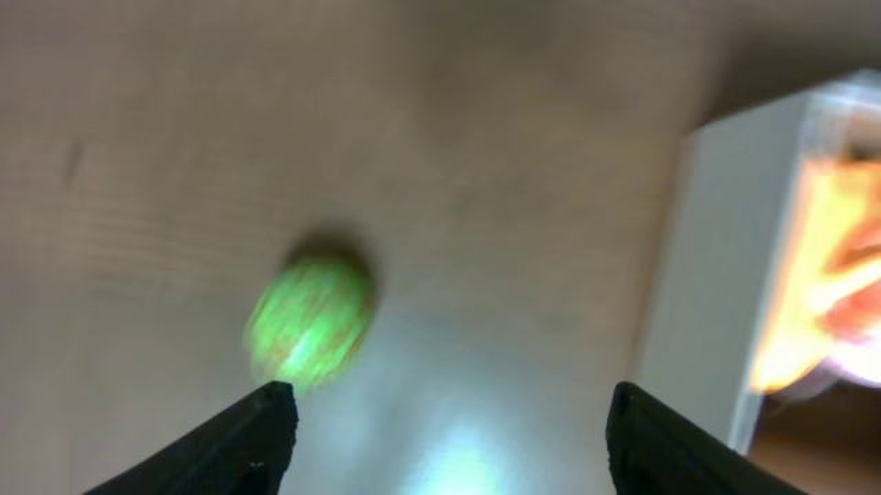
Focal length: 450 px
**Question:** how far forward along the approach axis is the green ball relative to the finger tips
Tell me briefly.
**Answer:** About 11.7 cm along the axis.

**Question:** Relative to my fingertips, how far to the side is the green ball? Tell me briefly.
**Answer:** Approximately 6.8 cm left.

